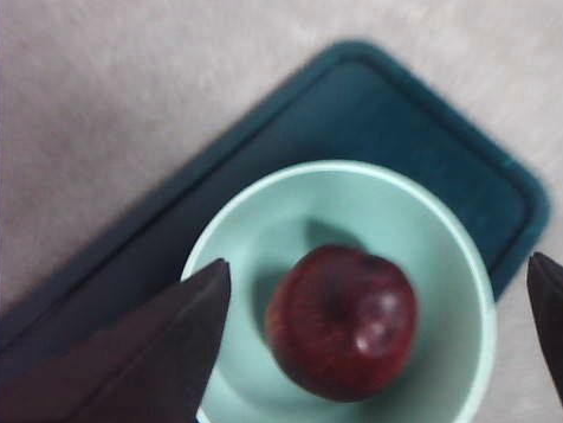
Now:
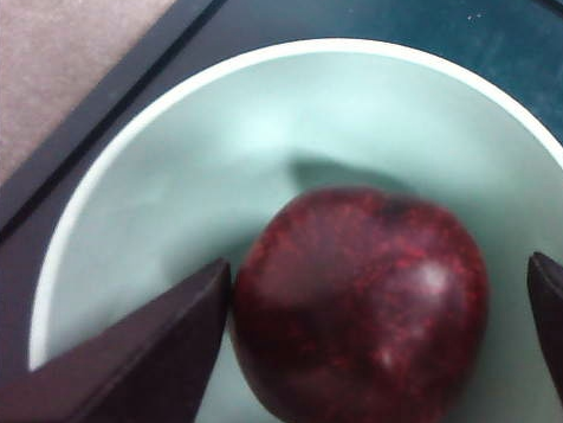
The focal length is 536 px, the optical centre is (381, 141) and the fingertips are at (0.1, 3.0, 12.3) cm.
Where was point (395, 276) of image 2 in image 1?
[369, 295]
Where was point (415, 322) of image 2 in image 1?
[378, 320]
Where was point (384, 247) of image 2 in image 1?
[364, 279]
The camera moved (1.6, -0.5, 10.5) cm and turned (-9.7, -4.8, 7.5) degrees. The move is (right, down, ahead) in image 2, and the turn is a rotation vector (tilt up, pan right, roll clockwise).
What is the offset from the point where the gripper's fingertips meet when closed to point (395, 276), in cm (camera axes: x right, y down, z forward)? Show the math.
In image 1: (369, 295)
Lens distortion: small
With the camera's turn undone = (369, 295) rotated by (9.7, 4.8, -7.5) degrees = (427, 198)
Shift in y = 198 - 276 = -78 px
Pixels from centre = 198 - 141 = 57 px
Depth = (focal length * move down - pixels from centre * move ahead) / shift = (536 * (-0.5) - 57 * 10.5) / (-78) = (-268 - 598.5) / (-78) = -866.5 / (-78) = 11.1 cm
Right of the camera = (x - centre x) * depth / focal length = (395 - 381) * 11.1 / 536 = 0.3 cm
Down from the camera = (y - centre y) * depth / focal length = (276 - 141) * 11.1 / 536 = 2.8 cm
Offset = (right, down, depth) - fingertips = (0.3, 2.8, 11.1) - (0.1, 3.0, 12.3) = (0.2, -0.2, -1.2) cm
Between the fingers? yes
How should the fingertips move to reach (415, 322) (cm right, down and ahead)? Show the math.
In image 1: (378, 320)
Lens distortion: small
With the camera's turn undone = (378, 320) rotated by (9.7, 4.8, -7.5) degrees = (439, 220)
Shift in y = 220 - 322 = -102 px
Pixels from centre = 220 - 141 = 79 px
Depth = (focal length * move down - pixels from centre * move ahead) / shift = (536 * (-0.5) - 79 * 10.5) / (-102) = (-268 - 829.5) / (-102) = -1097.5 / (-102) = 10.8 cm
Right of the camera = (x - centre x) * depth / focal length = (415 - 381) * 10.8 / 536 = 0.7 cm
Down from the camera = (y - centre y) * depth / focal length = (322 - 141) * 10.8 / 536 = 3.6 cm
Offset = (right, down, depth) - fingertips = (0.7, 3.6, 10.8) - (0.1, 3.0, 12.3) = (0.6, 0.6, -1.5) cm
Between the fingers? yes
